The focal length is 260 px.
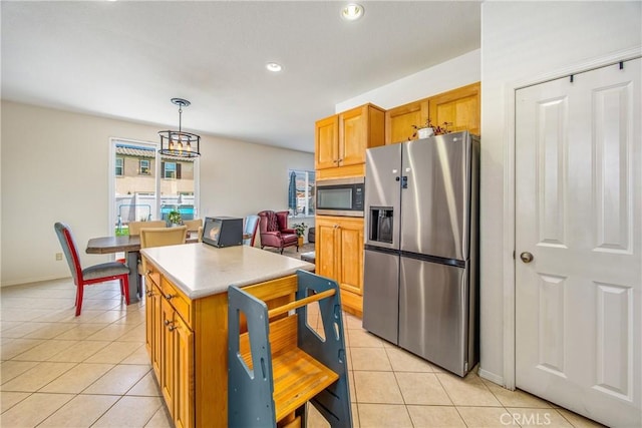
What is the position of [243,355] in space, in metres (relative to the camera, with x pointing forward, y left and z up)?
(1.10, 0.33, -0.61)

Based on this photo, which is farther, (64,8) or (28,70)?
(28,70)

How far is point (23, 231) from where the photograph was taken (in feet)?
12.1

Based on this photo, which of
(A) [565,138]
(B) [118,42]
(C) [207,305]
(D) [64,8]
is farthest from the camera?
(B) [118,42]

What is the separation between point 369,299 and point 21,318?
11.6 ft

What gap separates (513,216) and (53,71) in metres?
4.47

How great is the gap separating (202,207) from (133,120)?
191cm

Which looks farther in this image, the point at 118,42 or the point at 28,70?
the point at 28,70

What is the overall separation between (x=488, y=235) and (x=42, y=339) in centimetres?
375

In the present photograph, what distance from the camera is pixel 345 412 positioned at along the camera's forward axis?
3.38 feet

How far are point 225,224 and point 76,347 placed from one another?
169 centimetres

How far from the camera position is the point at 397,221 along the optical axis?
6.99ft

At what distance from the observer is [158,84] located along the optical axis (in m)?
3.03

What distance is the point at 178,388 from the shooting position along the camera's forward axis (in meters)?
1.18

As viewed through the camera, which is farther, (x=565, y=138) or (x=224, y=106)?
(x=224, y=106)

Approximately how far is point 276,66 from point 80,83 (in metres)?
2.36

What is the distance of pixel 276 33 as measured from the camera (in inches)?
83.0

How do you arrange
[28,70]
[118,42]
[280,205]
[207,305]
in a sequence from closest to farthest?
1. [207,305]
2. [118,42]
3. [28,70]
4. [280,205]

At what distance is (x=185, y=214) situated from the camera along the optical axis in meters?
5.30

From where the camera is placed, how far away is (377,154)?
7.53 feet

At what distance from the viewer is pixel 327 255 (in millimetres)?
2912

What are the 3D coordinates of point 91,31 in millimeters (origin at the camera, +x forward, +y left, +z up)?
(2080, 1851, 1474)

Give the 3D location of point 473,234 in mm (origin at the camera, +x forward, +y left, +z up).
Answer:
(1825, -1084, -142)
